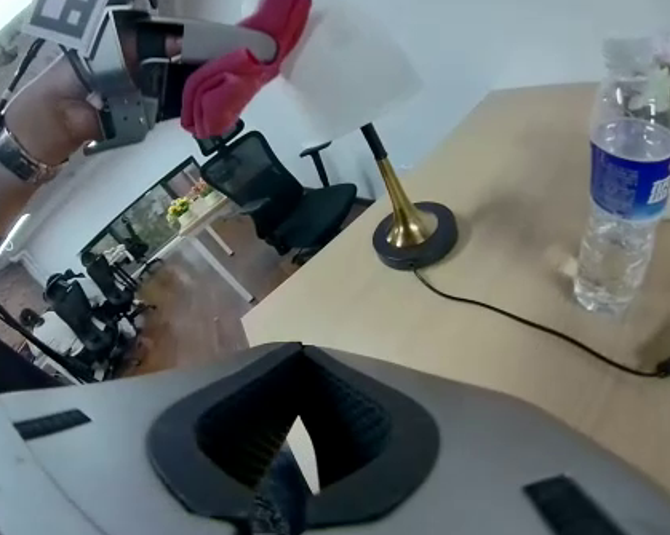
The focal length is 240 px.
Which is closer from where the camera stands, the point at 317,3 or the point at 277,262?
the point at 317,3

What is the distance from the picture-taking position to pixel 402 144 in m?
1.155

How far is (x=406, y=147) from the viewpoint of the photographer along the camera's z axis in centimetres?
114.8

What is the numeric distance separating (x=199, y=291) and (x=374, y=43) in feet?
8.742

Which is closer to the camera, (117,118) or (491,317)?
(117,118)

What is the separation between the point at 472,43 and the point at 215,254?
116.49 inches

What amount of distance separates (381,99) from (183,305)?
2717mm

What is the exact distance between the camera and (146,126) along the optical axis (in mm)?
138

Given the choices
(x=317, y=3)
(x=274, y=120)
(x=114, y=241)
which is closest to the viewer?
(x=317, y=3)

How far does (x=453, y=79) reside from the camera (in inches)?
26.91

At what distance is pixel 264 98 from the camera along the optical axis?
5.626ft

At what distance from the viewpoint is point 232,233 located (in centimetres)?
299.6

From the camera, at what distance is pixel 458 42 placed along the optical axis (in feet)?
1.827

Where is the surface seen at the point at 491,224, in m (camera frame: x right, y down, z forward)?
(0.224, -0.054, 0.314)

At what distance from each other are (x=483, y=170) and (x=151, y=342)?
9.300ft

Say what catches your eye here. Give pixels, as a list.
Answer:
- water bottle (624,203)

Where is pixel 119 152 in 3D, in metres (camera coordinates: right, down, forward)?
(-3.586, -1.808, 2.785)

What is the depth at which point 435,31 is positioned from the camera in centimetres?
57.0
